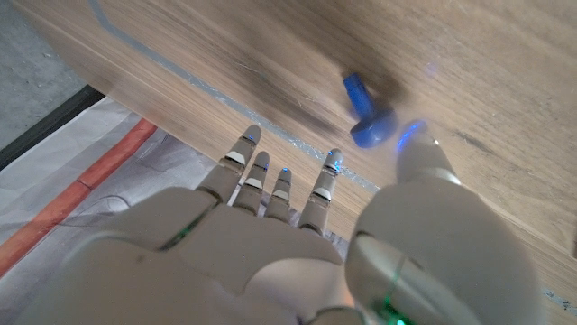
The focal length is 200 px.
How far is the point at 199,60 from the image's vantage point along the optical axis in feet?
0.701

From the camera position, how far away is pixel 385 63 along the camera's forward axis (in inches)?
5.26

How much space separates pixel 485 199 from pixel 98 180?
60.8 cm

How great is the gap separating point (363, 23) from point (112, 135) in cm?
53.8

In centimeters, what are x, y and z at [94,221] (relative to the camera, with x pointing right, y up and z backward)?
(-37.5, -9.1, -38.3)

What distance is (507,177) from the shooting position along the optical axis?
0.157 m

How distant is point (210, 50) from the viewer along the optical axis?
195mm

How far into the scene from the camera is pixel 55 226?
1.200ft

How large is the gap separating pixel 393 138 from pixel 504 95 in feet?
0.234

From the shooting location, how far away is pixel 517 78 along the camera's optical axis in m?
0.108

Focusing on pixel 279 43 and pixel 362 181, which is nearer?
pixel 279 43

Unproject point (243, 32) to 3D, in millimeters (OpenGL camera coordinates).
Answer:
(-39, 102, -164)

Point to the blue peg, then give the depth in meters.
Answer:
(366, 114), 0.153 meters

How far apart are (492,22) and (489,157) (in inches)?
3.70

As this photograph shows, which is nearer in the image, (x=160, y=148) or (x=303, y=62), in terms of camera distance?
(x=303, y=62)

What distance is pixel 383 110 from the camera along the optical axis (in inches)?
6.35

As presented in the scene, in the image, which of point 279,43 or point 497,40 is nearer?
point 497,40

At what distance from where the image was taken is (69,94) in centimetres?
44.2
